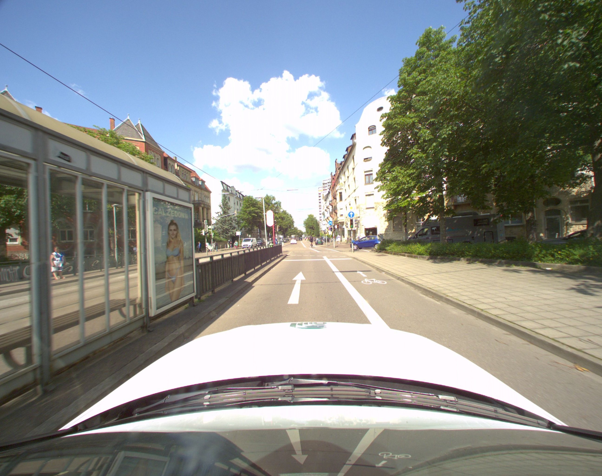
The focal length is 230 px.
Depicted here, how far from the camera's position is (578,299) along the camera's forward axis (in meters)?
4.34

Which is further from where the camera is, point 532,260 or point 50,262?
point 532,260

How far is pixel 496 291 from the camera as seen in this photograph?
5.19 m

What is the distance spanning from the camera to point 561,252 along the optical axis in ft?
24.0

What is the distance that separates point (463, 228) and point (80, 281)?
19396 millimetres

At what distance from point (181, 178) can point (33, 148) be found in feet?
9.50

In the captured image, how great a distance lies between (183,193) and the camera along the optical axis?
174 inches

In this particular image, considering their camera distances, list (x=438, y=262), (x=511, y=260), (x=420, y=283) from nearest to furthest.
(x=420, y=283) → (x=511, y=260) → (x=438, y=262)

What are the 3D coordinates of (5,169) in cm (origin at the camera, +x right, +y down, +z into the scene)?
(-243, -54, 182)

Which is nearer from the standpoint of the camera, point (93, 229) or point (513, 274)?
point (93, 229)

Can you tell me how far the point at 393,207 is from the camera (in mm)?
25503

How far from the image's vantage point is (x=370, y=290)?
6.34 meters

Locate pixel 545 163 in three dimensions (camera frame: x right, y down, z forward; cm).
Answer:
(1070, -321, 1004)

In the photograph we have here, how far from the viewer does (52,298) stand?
2.12 metres

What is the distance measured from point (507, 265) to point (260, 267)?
977cm

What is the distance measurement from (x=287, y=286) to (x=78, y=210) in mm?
5323

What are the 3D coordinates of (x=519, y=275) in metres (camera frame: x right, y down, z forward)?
(6.33, 1.12, 6.65)

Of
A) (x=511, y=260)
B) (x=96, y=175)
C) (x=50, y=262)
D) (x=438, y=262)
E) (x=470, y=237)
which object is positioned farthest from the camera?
(x=470, y=237)

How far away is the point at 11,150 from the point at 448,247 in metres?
12.8

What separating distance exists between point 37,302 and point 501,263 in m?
11.8

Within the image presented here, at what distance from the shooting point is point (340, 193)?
47783mm

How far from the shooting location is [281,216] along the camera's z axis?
7820cm

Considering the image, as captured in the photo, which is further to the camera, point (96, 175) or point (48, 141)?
point (96, 175)
